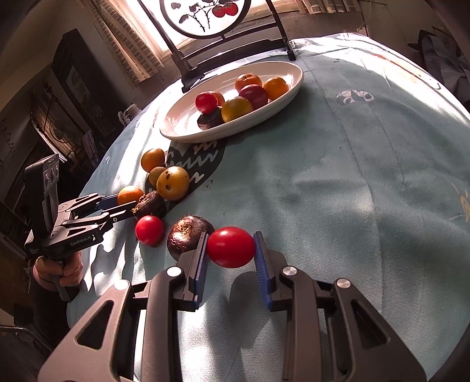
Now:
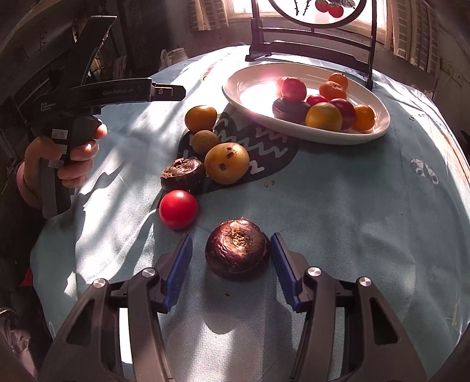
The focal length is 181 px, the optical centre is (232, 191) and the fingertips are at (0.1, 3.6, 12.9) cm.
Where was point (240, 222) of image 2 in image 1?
[185, 218]
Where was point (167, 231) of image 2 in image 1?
[149, 249]
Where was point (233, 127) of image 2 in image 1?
[178, 155]
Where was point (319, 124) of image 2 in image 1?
[230, 118]
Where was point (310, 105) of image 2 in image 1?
[222, 106]
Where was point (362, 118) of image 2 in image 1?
[274, 89]
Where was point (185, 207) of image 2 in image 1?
[151, 226]
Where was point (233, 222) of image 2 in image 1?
[180, 220]
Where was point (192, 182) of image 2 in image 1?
[153, 207]
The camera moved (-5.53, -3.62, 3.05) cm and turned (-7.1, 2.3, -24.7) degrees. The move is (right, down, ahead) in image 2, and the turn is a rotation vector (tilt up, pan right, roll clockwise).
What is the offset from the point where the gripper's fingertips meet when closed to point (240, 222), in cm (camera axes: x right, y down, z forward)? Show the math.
Same point in image 1: (185, 218)
Lens distortion: small
Corrected for the turn = (185, 218) rotated by (7.1, -2.3, 24.7) degrees = (175, 172)
Shift in x = 175 − 240 = -65 px
Pixels from centre = 175 − 232 = -57 px
Depth = (focal length × move right − pixels from centre × move ahead) / shift = (181 × (-5.53) − (-57) × 3.05) / (-65) = (-1000.93 − (-173.85)) / (-65) = -827.08 / (-65) = 12.7 cm
Right of the camera = (x − centre x) × depth / focal length = (240 − 232) × 12.7 / 181 = 0.6 cm
Down from the camera = (y − centre y) × depth / focal length = (222 − 191) × 12.7 / 181 = 2.2 cm
From the fingertips = (right, down, depth) − fingertips = (0.6, 2.2, 12.7) − (0.1, 3.6, 12.9) = (0.5, -1.4, -0.2) cm
Would the fingertips close on that exact spot? maybe
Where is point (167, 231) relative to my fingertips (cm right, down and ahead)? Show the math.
Same point in image 1: (149, 249)
Lens distortion: noticeable, but triangulation still works here
Corrected for the turn = (149, 249) rotated by (7.1, -2.3, 24.7) degrees = (130, 186)
Shift in y = 186 − 231 = -45 px
Pixels from centre = 186 − 191 = -5 px
Depth = (focal length × move down − pixels from centre × move ahead) / shift = (181 × (-3.62) − (-5) × 3.05) / (-45) = (-655.22 − (-15.25)) / (-45) = -639.97 / (-45) = 14.2 cm
Right of the camera ≈ -5.5 cm
Down from the camera ≈ 3.4 cm
From the fingertips = (right, down, depth) − fingertips = (-5.5, 3.4, 14.2) − (0.1, 3.6, 12.9) = (-5.6, -0.2, 1.3) cm
Would the fingertips close on that exact spot? no
